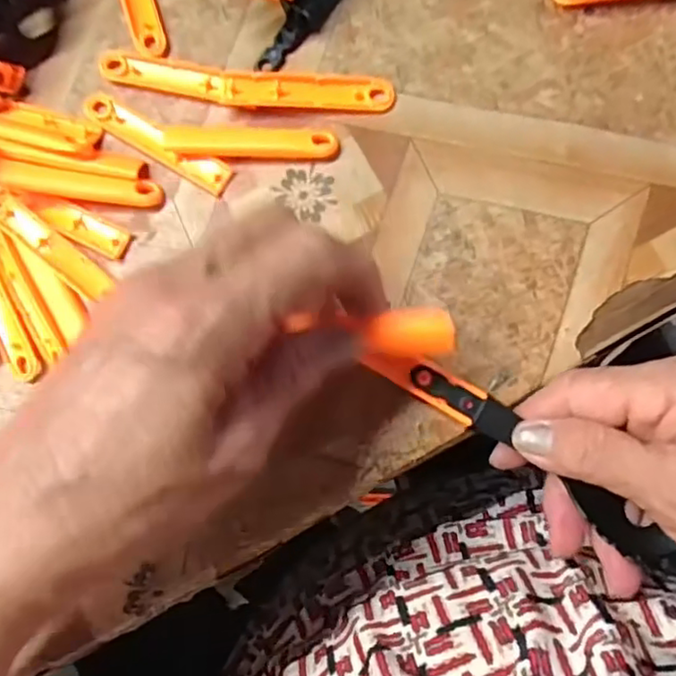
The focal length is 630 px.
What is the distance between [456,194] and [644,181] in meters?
0.08

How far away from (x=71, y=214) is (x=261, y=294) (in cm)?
15.0

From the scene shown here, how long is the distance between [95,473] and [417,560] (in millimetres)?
201

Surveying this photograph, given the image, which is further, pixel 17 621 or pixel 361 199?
pixel 361 199

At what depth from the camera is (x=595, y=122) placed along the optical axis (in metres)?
0.27

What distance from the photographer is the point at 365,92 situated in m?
0.28

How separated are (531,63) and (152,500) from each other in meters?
0.24

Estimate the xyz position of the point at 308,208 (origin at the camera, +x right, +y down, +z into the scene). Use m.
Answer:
(-0.013, -0.057, 0.278)

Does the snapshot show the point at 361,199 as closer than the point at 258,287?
No

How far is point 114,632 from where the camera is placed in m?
0.26

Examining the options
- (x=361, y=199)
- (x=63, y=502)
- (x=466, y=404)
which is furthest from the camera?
(x=361, y=199)

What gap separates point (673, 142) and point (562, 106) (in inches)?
1.91

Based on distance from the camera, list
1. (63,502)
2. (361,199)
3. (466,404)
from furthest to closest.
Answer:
(361,199)
(466,404)
(63,502)

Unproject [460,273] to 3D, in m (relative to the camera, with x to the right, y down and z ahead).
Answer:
(0.052, -0.027, 0.269)

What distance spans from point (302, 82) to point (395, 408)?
0.488 feet

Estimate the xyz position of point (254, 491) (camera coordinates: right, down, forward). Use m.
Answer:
(-0.035, 0.064, 0.265)

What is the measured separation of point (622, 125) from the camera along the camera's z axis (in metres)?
0.27

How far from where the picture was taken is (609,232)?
0.876 feet

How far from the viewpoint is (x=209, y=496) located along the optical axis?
182mm

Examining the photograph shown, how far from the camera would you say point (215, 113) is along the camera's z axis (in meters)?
0.29

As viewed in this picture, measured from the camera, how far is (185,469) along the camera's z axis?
0.571 feet

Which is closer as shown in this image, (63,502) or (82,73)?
(63,502)

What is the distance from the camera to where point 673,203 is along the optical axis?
0.874ft
